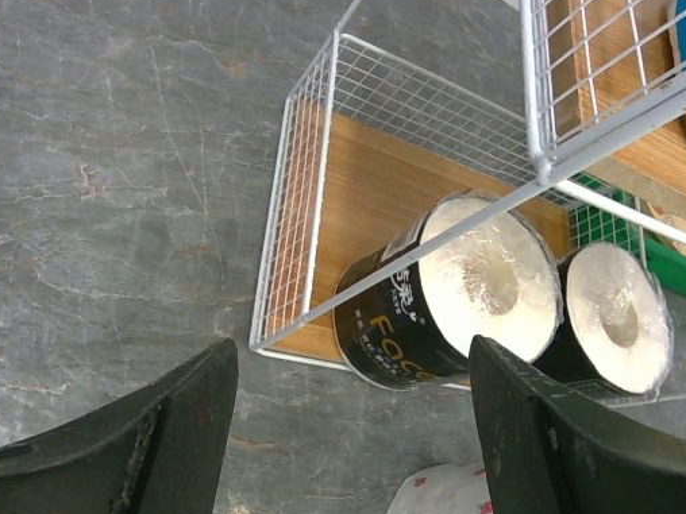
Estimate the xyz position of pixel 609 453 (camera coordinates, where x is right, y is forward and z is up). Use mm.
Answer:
(36, 68, -26)

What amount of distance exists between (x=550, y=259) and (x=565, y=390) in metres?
0.226

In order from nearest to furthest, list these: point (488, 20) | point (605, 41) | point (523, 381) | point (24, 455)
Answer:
point (24, 455), point (523, 381), point (605, 41), point (488, 20)

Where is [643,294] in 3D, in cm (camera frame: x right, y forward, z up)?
(20.5, 35.1, -2.6)

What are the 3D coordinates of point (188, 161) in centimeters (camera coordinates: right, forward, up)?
(-10.2, 35.6, 6.3)

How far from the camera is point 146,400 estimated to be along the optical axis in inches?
3.84

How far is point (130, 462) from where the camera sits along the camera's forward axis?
0.079 meters

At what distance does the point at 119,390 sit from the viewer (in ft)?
0.957

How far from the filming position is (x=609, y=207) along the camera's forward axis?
15.1 cm

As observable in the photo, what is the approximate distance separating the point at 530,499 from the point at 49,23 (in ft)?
1.254

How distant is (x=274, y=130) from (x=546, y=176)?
0.946 ft

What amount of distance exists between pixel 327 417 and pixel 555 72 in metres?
0.260

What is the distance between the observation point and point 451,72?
0.517 meters

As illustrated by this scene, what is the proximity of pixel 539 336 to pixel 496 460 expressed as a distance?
18.8cm

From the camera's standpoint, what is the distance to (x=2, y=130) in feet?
1.012

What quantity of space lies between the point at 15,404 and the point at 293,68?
301 mm

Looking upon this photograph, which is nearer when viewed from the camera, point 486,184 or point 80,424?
point 80,424

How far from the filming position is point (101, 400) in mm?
286

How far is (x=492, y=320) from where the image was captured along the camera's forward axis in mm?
276

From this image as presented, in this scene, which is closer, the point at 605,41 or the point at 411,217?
the point at 605,41

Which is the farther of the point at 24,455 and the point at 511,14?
the point at 511,14

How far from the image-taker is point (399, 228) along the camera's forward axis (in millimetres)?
411

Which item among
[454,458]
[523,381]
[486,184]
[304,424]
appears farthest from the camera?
[486,184]
